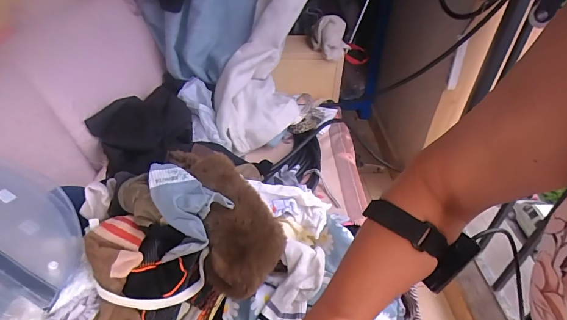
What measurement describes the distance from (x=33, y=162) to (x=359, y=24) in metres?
1.526

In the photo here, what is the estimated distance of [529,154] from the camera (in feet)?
0.742

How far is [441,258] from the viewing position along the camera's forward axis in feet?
1.095

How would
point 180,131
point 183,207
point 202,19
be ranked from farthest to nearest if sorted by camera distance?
point 202,19 > point 180,131 > point 183,207

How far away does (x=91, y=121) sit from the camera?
74.7 cm

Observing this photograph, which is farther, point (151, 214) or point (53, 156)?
point (53, 156)

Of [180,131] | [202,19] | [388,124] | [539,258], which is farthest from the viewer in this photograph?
[388,124]

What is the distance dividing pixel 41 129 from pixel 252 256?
0.494 meters

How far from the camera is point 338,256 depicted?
59.7 cm

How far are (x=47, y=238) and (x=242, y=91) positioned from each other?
70.8cm

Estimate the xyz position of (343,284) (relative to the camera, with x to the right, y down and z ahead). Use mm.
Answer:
(58, 119, 327)

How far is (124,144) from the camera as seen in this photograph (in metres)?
0.753

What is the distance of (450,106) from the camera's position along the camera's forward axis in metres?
1.354

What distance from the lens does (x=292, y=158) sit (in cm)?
105.1

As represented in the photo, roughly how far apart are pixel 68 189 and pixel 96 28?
1.804 ft

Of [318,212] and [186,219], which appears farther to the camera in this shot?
[318,212]

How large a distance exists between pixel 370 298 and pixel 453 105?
4.073 feet

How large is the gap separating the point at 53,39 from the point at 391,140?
143.3cm

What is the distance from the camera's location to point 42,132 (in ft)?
2.167

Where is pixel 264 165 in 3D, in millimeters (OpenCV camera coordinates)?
(-52, 14, 943)

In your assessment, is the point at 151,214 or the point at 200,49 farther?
the point at 200,49

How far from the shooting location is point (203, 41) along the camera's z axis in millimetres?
1183

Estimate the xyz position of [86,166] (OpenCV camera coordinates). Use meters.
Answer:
(-0.428, 0.014, 0.739)
